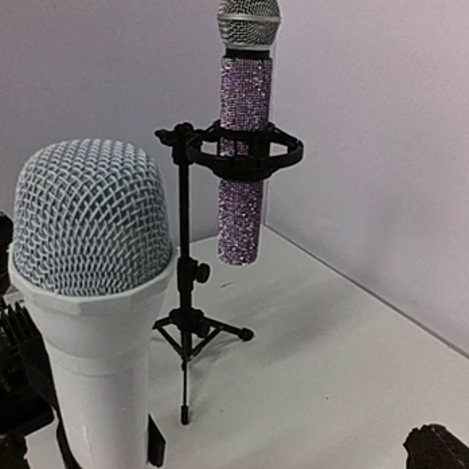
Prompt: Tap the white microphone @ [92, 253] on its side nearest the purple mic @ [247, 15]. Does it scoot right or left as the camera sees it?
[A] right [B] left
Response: B

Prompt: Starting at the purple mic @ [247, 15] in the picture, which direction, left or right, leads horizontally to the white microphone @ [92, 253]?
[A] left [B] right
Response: A

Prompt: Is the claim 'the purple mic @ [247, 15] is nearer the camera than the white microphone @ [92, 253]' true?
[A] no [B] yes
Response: A

